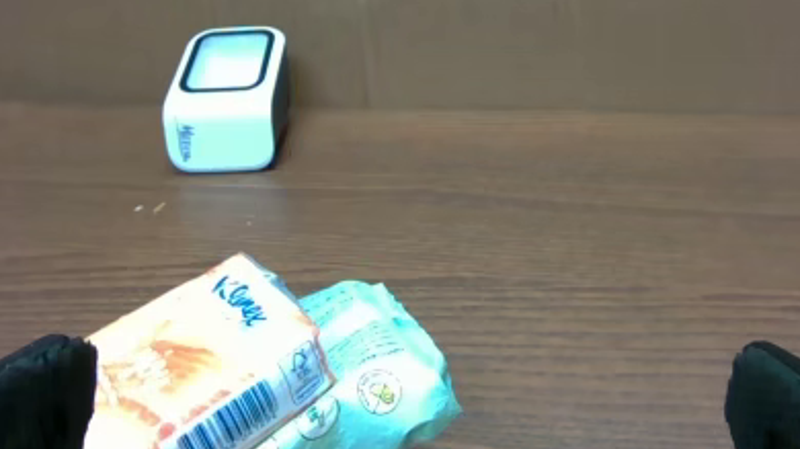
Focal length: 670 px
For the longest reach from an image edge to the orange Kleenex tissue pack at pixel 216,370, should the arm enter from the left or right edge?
right

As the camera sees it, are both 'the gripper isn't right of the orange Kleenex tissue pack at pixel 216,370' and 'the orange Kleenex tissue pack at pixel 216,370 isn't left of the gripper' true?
no

